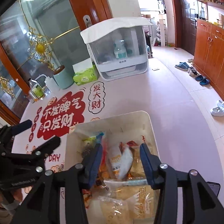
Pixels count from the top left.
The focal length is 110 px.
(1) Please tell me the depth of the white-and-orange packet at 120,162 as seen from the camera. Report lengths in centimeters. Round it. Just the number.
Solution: 27
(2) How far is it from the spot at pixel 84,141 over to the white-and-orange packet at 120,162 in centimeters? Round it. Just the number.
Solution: 15
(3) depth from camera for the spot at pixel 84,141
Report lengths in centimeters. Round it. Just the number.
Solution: 35
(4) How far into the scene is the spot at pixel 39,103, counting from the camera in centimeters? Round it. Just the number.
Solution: 66
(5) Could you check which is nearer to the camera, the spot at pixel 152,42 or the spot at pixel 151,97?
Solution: spot at pixel 151,97
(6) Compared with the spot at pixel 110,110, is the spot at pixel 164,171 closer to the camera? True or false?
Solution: True.
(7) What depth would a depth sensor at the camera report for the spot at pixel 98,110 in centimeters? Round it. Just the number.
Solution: 44
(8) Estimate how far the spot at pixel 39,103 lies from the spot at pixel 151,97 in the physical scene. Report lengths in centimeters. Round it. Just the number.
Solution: 76
